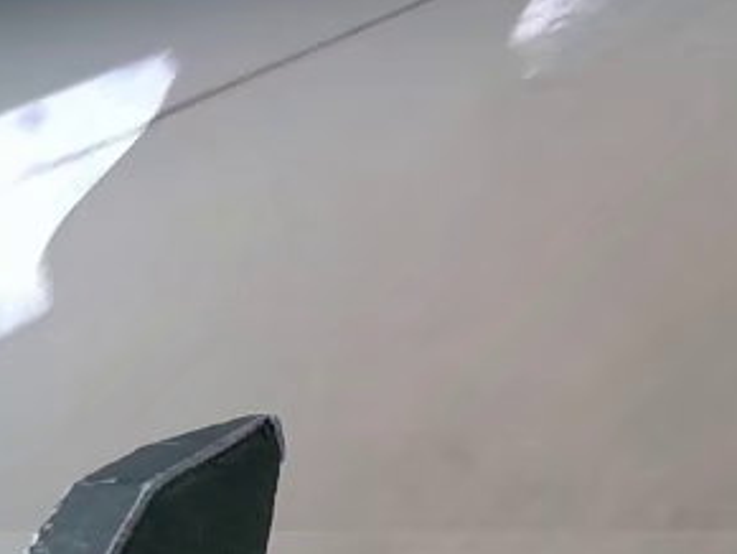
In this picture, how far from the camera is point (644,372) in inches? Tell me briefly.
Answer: Judging by eye, point (644,372) is 6.7 inches from the camera.
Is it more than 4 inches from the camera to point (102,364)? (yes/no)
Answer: yes
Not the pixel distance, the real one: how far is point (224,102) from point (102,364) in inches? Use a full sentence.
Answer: The segment joining point (224,102) and point (102,364) has a length of 2.8 inches.
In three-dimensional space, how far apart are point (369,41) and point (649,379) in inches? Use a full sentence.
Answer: Point (649,379) lies at a distance from point (369,41) of about 4.4 inches.
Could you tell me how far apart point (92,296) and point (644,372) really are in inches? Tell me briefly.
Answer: distance from point (92,296) to point (644,372) is roughly 4.1 inches
